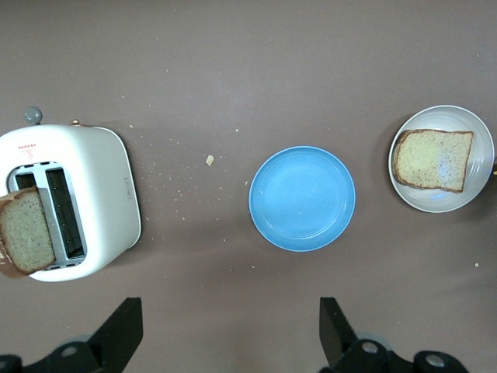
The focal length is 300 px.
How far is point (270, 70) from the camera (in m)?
0.549
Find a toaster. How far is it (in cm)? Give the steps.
Position in the image: (76, 163)
Edges: (53, 124), (85, 275)
Apparent span = sqrt((85 - 53)**2 + (275 - 124)**2) = 154 px
Actual span ~ 21.5 cm
Depth = focal length * actual span / apparent span = 300 * 21.5 / 154 = 41.9 cm
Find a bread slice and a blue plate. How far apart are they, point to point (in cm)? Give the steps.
Bread slice: pixel (430, 157), depth ~ 55.5 cm
Blue plate: pixel (303, 192), depth ~ 57.7 cm
Offset across the image ~ 24.3 cm
Depth offset = 57.7 - 55.5 = 2.2 cm
Total distance = sqrt(offset across the image**2 + depth offset**2) = sqrt(24.3**2 + 2.2**2) = 24.4 cm
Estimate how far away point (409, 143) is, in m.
0.550
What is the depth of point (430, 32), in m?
0.545
